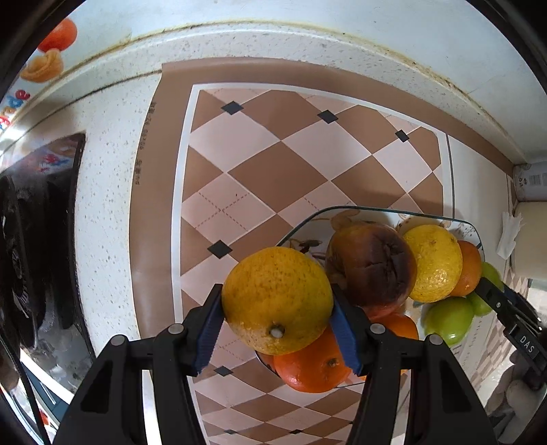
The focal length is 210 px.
How far off is pixel (118, 170) from the yellow orange located at (277, 300)?
Roughly 17.9 centimeters
How far away does pixel (422, 157) sit from the point where this was shot?
Roughly 17.1 centimeters
Which is the far one, pixel (257, 88) or the yellow orange located at (277, 300)?
Pixel (257, 88)
